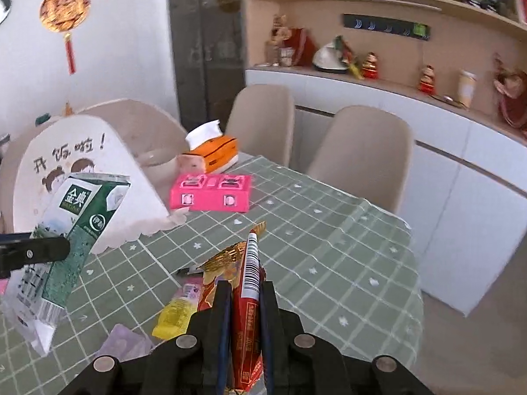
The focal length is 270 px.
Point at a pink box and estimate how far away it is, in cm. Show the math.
Pixel: (218, 193)
Endpoints: (171, 190), (249, 193)
Size in pixels = √((249 − 171)² + (193 − 190)²) = 78 px
Actual size ≈ 17.3 cm
Depth = focal length × actual size / size in pixels = 270 × 17.3 / 78 = 59.9 cm
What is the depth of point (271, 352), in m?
0.074
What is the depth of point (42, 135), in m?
0.451
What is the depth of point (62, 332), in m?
0.328
